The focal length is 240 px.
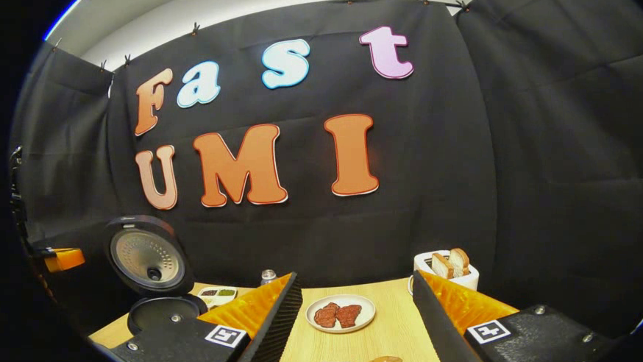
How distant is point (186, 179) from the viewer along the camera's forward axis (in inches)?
33.31

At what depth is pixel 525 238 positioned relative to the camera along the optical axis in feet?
1.962

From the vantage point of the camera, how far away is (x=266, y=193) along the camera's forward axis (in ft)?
2.673

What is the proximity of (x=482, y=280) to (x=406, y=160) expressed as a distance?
71.6 centimetres

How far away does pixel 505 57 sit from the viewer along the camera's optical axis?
595 mm

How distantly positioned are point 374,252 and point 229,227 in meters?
0.555

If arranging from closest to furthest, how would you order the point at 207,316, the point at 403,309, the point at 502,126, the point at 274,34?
the point at 207,316
the point at 403,309
the point at 502,126
the point at 274,34

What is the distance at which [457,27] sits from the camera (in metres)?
0.715

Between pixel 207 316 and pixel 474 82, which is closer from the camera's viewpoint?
pixel 207 316

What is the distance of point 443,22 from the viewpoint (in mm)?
725

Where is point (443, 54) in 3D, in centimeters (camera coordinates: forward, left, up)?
(73.5, -48.6, 58.9)

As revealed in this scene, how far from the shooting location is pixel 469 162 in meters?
0.752

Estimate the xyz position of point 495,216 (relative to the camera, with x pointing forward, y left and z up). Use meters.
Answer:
(0.754, -0.697, -0.177)

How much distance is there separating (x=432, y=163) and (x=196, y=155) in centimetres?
89.7

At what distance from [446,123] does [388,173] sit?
30.9cm

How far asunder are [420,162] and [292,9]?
36.25 inches

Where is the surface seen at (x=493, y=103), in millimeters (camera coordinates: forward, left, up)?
(708, -680, 352)

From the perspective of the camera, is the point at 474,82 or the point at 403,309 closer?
the point at 403,309

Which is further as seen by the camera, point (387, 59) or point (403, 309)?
point (387, 59)

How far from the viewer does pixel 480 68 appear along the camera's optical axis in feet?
2.391

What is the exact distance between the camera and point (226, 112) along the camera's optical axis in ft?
2.651

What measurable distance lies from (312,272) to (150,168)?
881mm

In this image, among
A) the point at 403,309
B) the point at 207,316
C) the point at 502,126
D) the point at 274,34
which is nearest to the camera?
the point at 207,316
